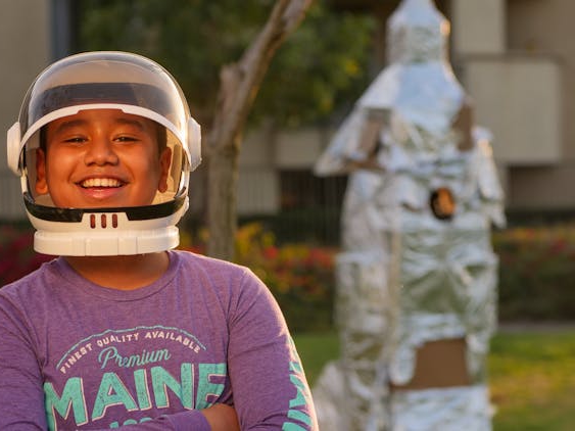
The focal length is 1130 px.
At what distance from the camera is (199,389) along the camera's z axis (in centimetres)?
186

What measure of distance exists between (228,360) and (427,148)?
125 inches

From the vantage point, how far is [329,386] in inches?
224

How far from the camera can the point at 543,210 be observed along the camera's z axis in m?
15.3

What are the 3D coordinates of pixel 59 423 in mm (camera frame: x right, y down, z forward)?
(-369, 337, 1823)

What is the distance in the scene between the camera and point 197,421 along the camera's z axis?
1.82 m

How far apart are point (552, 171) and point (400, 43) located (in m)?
12.8

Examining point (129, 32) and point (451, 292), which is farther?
point (129, 32)

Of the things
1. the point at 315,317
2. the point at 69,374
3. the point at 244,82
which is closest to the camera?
the point at 69,374

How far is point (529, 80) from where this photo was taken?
16057 mm

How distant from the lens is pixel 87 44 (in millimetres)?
13445

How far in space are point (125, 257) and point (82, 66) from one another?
0.34 meters

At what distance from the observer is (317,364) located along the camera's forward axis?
326 inches

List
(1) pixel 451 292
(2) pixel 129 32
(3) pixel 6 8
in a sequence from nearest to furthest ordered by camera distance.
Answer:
(1) pixel 451 292 → (2) pixel 129 32 → (3) pixel 6 8

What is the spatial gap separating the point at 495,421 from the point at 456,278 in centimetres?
202

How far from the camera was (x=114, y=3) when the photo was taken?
13260 millimetres

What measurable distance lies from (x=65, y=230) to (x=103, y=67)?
29 cm

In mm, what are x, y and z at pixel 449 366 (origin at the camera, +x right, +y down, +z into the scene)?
(738, 685, 5164)

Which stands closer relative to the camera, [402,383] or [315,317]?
[402,383]

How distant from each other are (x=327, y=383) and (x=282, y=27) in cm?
228

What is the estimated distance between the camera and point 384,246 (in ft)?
16.7

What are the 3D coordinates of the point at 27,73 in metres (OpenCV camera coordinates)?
(-3.51, -1.92, 15.16)

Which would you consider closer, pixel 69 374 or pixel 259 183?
pixel 69 374
